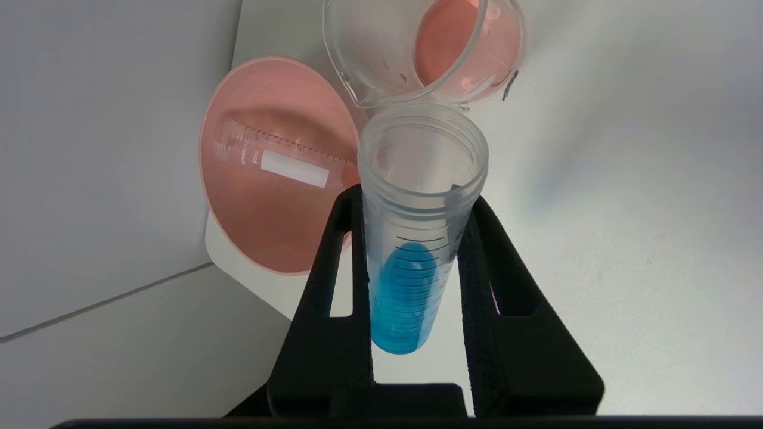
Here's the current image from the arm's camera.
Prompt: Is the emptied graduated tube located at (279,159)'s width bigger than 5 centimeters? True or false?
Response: False

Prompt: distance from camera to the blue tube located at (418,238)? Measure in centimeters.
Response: Approximately 10.5 centimeters

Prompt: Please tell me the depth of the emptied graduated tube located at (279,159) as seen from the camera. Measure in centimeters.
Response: Approximately 28.1 centimeters

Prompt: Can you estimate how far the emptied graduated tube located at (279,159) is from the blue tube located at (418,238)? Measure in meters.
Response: Approximately 0.200 meters

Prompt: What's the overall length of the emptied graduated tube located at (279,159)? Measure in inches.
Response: Approximately 4.0 inches

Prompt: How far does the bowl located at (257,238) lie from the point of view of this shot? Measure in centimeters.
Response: Approximately 30.5 centimeters

